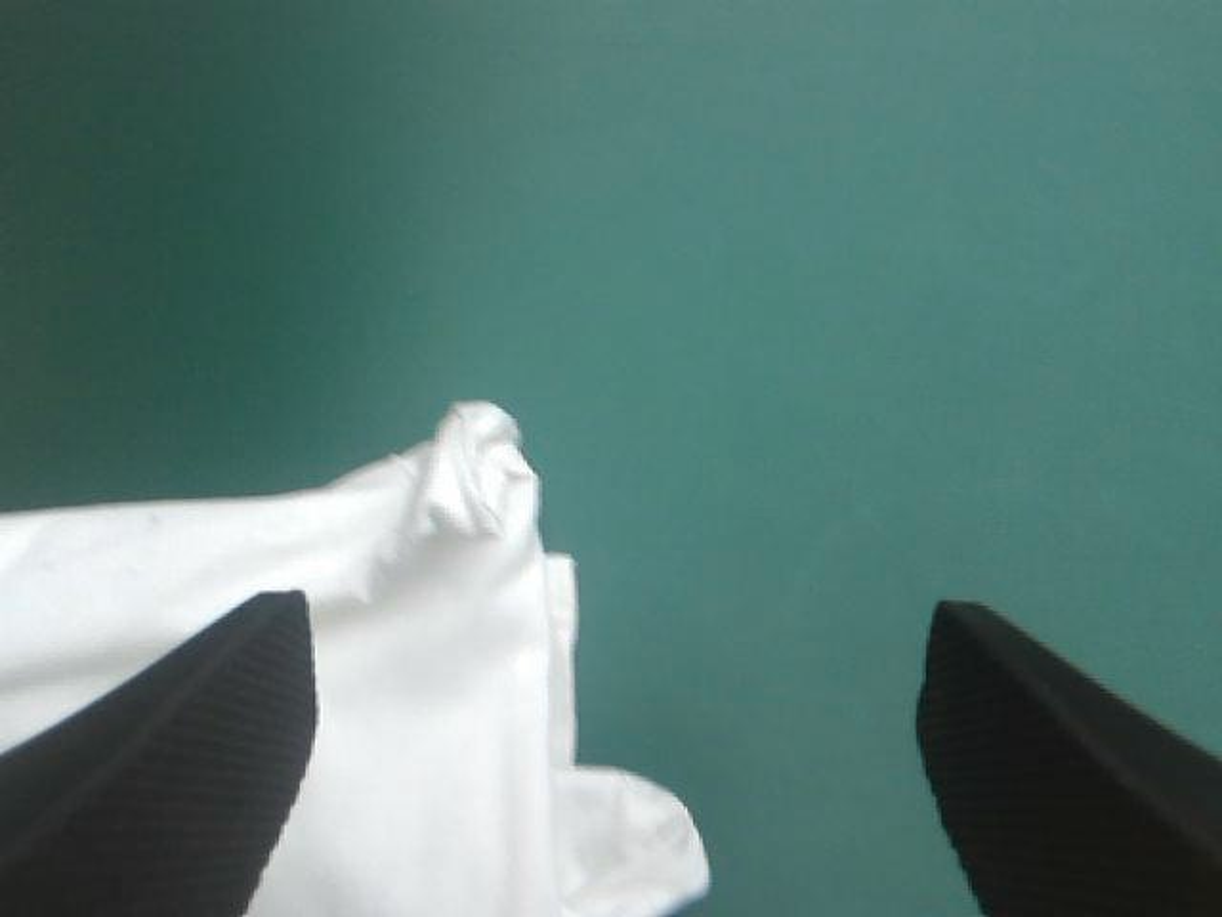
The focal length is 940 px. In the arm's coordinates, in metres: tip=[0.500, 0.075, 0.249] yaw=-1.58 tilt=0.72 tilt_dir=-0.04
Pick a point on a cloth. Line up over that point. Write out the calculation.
Cloth: at (447, 803)
Spot straight below the gripper: (593, 723)
Offset right in the picture ≈ -0.039 m
Offset up in the picture ≈ -0.021 m
Picture right, in the arm's axes = (cos(yaw), sin(yaw)) = (cos(-1.58), sin(-1.58)) = (-0.009, -1.000)
Picture up, in the arm's axes = (-sin(yaw), cos(yaw)) = (1.000, -0.009)
Move = offset right * picture right + offset up * picture up = -0.039 * (-0.009, -1.000) + (-0.021) * (1.000, -0.009) = (-0.021, 0.039) m
Target = tip + move = (0.500, 0.075) + (-0.021, 0.039) = (0.479, 0.114) m
Length of the move = sqrt((-0.021)^2 + 0.039^2) = 0.044 m
Already lined up (within 0.02 m)? 0.044 >= 0.02, so no
